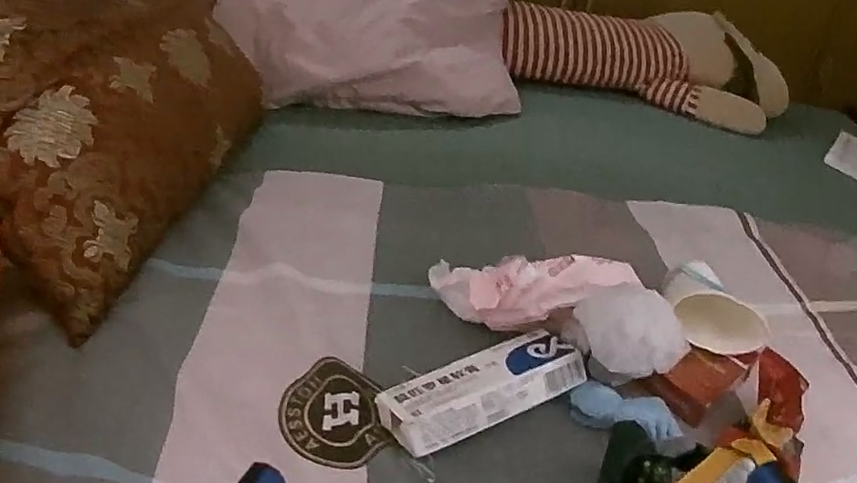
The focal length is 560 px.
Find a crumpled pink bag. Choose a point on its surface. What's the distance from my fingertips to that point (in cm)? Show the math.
Where the fingertips would meet: pixel (512, 459), depth ≈ 13.1 cm
Crumpled pink bag: pixel (525, 285), depth ≈ 39.9 cm
Ahead = object depth - fingertip depth = 39.9 - 13.1 = 26.8 cm
Right of the fingertips ≈ 0.9 cm
Down from the fingertips ≈ -5.4 cm
Distance = √(ahead² + right² + down²) = √(26.8² + 0.9² + (-5.4)²) = 27.4 cm
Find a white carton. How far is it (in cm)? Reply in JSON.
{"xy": [481, 394], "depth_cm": 33.0}
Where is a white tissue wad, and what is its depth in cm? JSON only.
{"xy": [627, 329], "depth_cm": 34.9}
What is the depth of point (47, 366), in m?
0.296
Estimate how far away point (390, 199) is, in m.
0.548
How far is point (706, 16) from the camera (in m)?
1.046
